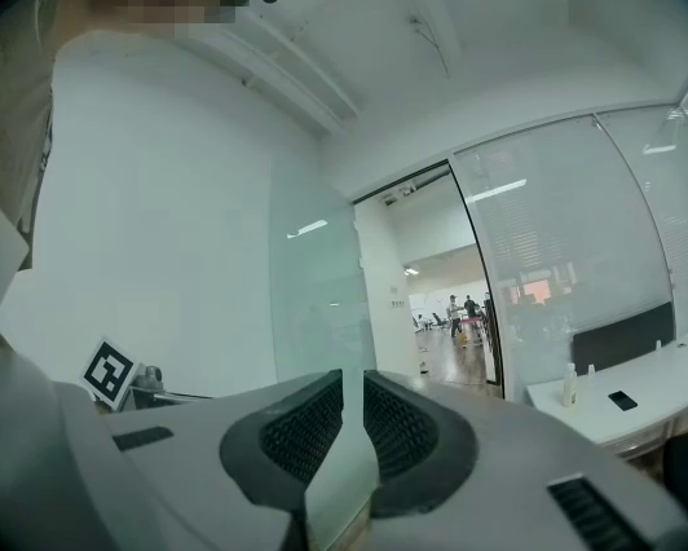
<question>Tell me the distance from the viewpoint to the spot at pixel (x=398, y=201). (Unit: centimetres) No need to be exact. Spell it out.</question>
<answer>three hundred thirty-two centimetres</answer>
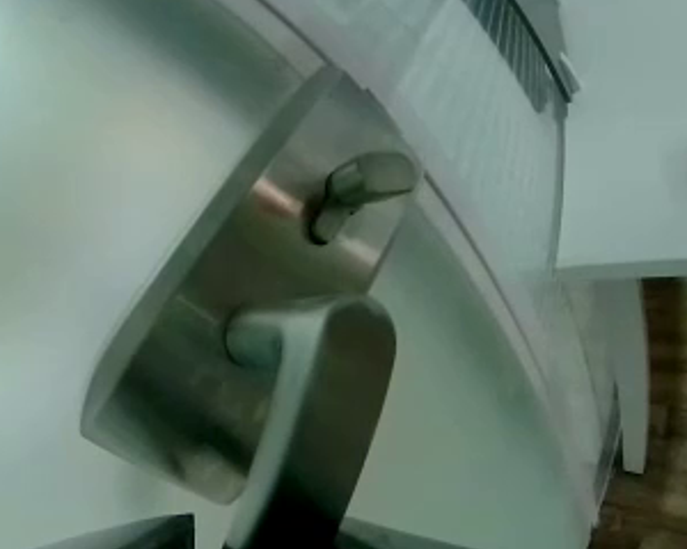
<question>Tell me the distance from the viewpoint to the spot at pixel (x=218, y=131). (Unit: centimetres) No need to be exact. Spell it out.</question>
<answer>seventeen centimetres</answer>
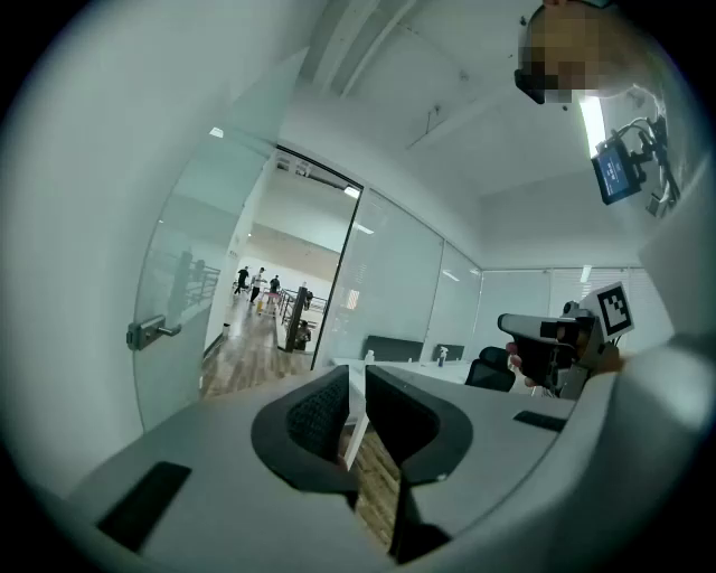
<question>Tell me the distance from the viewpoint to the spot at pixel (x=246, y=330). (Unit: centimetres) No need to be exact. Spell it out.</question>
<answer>three hundred twenty-seven centimetres</answer>
